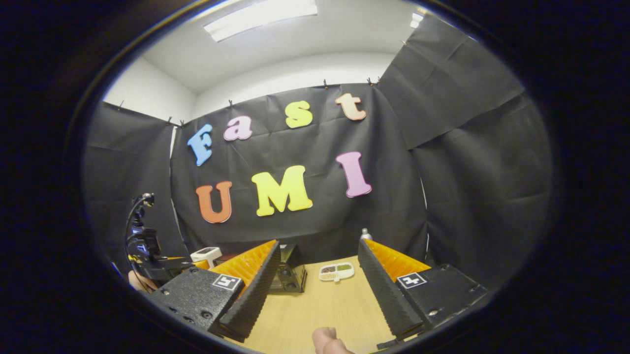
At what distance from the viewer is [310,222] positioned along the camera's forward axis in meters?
0.94

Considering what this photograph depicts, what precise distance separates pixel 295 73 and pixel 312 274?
2.28 metres

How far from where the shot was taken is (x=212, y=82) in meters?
1.64

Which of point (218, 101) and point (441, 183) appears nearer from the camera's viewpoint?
point (441, 183)

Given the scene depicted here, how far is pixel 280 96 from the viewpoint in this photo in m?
1.16

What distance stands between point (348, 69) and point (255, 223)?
2.22m

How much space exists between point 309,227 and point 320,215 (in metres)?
0.11

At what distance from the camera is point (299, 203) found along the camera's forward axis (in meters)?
0.97

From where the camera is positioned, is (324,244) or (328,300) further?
(324,244)

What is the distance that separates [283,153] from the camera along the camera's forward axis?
105.4 cm

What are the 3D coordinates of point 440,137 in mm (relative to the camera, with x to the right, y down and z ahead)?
(695, -273, 655)

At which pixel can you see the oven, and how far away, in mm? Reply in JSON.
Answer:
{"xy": [290, 275], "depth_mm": 470}

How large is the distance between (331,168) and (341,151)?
0.16 m

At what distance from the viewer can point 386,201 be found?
3.105 feet

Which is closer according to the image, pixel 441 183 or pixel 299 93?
pixel 441 183

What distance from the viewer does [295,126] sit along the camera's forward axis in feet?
3.60

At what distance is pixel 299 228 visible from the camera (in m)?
0.93

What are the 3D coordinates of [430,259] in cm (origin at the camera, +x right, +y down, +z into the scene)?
(80.9, 63.8, 76.3)

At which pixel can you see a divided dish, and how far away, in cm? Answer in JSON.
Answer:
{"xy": [336, 270], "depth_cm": 63.2}
